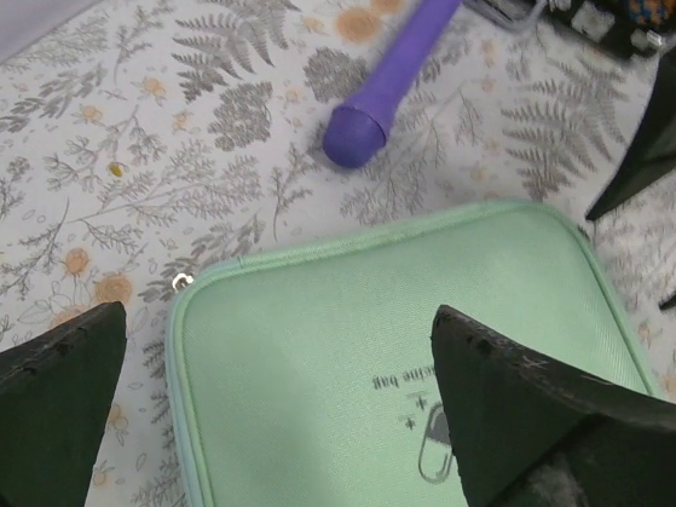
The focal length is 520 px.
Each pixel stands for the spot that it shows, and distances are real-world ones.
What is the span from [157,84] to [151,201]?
0.112 metres

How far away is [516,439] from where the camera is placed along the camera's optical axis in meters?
0.099

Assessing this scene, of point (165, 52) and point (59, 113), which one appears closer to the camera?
point (59, 113)

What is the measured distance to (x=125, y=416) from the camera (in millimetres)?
349

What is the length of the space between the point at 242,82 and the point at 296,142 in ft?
0.247

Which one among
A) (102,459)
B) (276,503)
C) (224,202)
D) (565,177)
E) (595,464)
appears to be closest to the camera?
(595,464)

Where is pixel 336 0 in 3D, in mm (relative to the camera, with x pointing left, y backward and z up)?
(2, -484, 236)

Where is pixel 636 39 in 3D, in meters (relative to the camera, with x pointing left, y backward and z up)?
(-0.247, -0.458, 0.179)

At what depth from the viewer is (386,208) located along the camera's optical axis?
1.380 feet

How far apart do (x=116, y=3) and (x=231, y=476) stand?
0.431 m

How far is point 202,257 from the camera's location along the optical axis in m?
0.392

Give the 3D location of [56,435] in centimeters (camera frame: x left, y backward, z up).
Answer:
(5.8, -10.0, -3.7)

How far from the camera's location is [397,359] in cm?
28.6

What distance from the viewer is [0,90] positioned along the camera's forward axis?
16.57 inches

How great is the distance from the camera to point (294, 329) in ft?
0.927

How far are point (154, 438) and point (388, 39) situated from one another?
38.6cm

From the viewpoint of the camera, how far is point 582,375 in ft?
0.327

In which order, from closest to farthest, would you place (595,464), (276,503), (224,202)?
(595,464) < (276,503) < (224,202)

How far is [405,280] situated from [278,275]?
0.239 ft

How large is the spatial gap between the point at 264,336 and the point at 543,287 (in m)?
0.162

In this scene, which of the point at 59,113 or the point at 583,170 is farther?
the point at 583,170

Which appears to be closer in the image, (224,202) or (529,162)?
(224,202)

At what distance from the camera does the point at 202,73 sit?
44.5cm
